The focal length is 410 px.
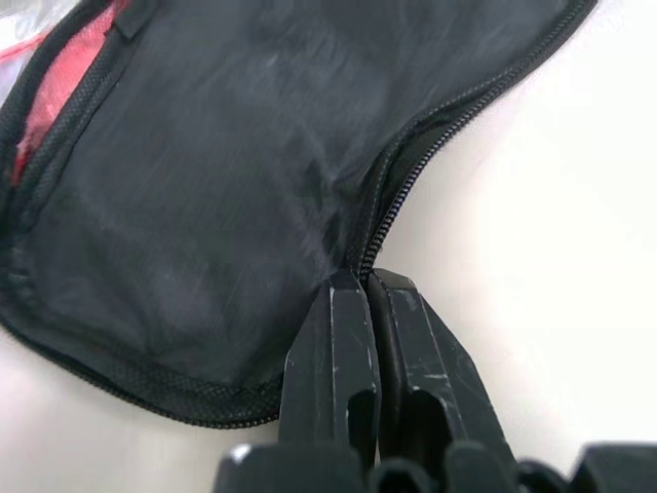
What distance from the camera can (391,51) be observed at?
127 mm

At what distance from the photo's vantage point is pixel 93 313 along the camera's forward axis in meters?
0.11

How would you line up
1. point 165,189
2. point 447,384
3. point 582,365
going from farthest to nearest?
point 165,189 → point 582,365 → point 447,384

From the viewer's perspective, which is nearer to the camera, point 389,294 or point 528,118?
point 389,294

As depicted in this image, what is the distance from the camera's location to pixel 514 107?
0.391ft

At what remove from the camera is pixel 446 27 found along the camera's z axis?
0.13m

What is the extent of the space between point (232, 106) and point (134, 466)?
10.5cm

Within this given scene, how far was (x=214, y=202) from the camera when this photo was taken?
11.6 cm

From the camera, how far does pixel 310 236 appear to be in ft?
0.35

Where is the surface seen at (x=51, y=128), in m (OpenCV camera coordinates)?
(-0.095, -0.042, 0.138)

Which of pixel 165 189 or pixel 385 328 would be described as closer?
pixel 385 328

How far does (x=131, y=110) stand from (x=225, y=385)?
10.0 cm

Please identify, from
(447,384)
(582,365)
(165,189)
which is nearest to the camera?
(447,384)

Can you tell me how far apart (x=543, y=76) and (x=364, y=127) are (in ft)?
0.19

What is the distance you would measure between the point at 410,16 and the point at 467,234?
0.08 meters

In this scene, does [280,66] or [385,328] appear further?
[280,66]

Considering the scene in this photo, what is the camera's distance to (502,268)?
0.336 ft

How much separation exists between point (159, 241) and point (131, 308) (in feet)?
0.06

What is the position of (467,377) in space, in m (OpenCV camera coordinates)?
(0.022, 0.020, 0.063)

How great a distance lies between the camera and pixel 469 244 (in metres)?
0.11

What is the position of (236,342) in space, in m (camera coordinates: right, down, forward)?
(-0.022, 0.023, 0.100)

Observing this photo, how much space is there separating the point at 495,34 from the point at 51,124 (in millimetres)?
150

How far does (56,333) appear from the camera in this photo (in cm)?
10.8
